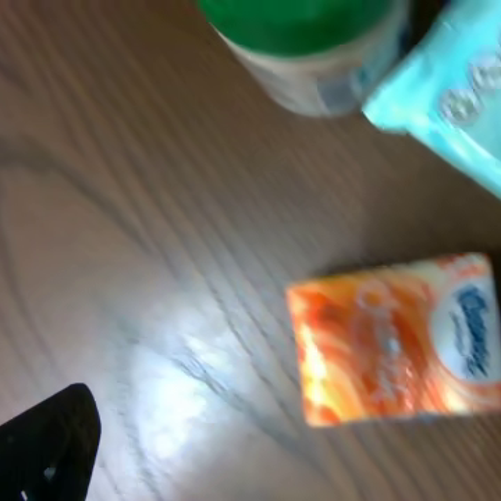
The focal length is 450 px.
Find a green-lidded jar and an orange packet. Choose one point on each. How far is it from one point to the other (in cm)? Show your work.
Green-lidded jar: at (305, 41), depth ≈ 11.9 cm
Orange packet: at (400, 354), depth ≈ 15.6 cm
Difference in the image plane ≈ 9.6 cm
Depth difference = 15.6 - 11.9 = 3.7 cm
Straight-line distance = √(difference in the image plane² + depth difference²) = √(9.6² + 3.7²) = 10.3 cm
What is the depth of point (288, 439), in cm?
19.2
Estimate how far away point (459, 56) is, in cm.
15.6
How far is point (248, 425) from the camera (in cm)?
19.5
